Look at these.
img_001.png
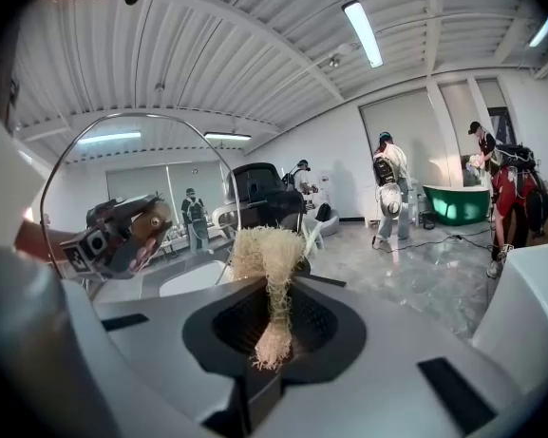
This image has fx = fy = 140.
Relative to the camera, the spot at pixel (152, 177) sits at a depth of 314 cm.
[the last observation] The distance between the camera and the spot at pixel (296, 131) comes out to 339 cm.
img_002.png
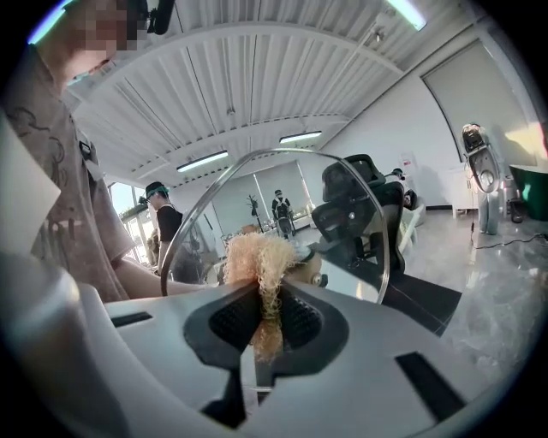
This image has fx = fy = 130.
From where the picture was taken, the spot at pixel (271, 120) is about 245 cm away.
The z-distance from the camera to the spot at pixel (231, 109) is 176 cm.
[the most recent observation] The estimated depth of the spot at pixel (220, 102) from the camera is 154 cm.
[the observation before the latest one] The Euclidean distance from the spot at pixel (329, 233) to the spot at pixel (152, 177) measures 458 cm.
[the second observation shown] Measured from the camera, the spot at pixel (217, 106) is 159 cm away.
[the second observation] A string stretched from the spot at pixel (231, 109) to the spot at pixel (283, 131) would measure 173 cm.
